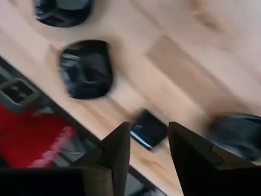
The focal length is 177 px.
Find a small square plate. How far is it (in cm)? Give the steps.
Location: (148, 129)
Edge pixels: (133, 119), (161, 141)
Size in the image = √((161 - 133)² + (141 - 119)²) = 36 px
Real size ≈ 5.7 cm
Depth = focal length × real size / size in the image = 177 × 5.7 / 36 = 28.0 cm
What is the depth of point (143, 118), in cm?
27.6
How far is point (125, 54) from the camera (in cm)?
24.5
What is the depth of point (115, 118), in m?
0.304
